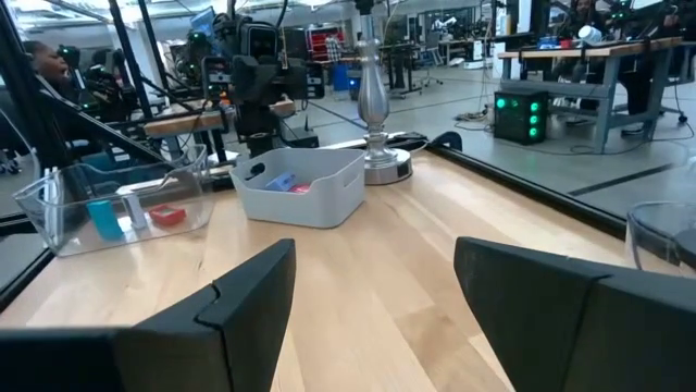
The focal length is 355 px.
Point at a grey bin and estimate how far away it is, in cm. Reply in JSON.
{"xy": [315, 207], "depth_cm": 50.6}
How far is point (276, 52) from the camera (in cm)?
55.0
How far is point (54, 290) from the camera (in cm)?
45.4
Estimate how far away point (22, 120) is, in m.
0.59
